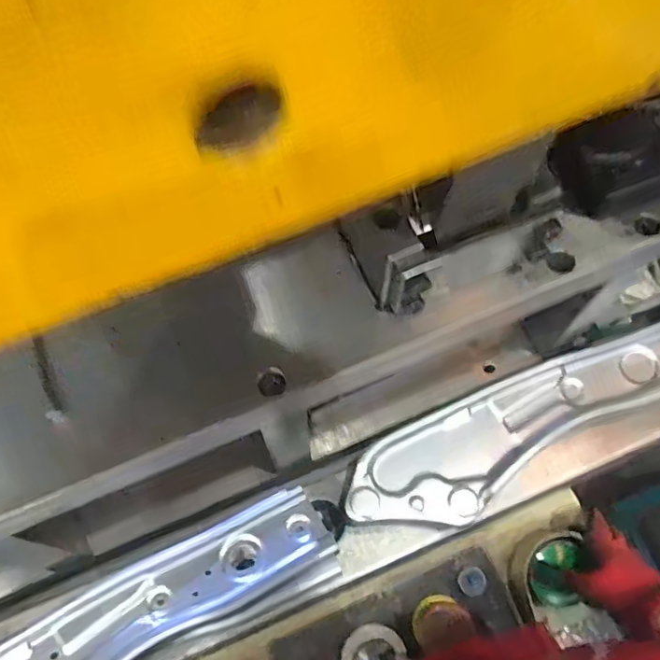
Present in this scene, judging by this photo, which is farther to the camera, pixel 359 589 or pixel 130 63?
pixel 359 589

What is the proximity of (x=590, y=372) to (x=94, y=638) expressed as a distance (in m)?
0.558

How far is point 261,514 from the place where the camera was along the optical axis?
0.505m

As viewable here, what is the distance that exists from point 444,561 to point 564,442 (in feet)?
0.603

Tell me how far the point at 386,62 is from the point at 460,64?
2.3 centimetres

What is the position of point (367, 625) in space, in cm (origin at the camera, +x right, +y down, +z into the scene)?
(3.9, 31.6, 54.1)

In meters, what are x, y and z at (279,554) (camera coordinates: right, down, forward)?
(-0.046, 0.208, 0.478)

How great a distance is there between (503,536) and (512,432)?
113 mm

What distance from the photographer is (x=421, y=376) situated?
0.602m

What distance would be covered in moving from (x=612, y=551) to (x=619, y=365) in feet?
0.659

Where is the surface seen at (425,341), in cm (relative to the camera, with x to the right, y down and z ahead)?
(9.7, 2.1, 59.1)

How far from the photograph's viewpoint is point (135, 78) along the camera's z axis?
4.93 inches

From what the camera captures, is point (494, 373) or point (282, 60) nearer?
point (282, 60)

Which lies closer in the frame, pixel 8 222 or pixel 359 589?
pixel 8 222

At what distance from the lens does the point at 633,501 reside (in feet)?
4.363

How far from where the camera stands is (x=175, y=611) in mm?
454

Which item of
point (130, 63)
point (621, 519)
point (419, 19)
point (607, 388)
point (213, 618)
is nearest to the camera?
point (130, 63)

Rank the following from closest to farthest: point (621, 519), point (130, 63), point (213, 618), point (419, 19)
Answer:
1. point (130, 63)
2. point (419, 19)
3. point (213, 618)
4. point (621, 519)

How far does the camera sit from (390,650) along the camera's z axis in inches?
20.77

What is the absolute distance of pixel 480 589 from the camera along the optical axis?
21.39 inches

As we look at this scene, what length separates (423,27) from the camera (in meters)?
0.148

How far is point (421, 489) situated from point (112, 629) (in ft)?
1.031

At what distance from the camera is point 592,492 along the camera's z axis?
4.320ft
